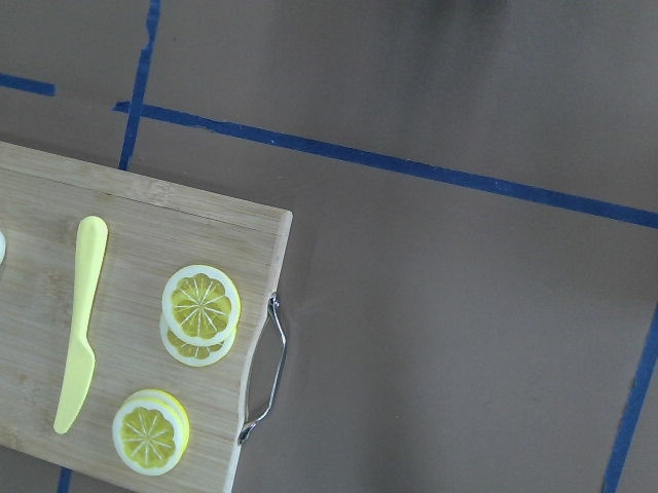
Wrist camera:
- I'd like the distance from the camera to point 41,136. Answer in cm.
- 38.1 cm
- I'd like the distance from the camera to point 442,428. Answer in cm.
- 34.4 cm
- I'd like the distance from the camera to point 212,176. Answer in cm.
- 36.0 cm
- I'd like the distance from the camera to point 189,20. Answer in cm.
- 35.6 cm
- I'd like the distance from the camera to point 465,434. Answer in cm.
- 34.2 cm
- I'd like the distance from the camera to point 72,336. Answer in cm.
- 36.4 cm
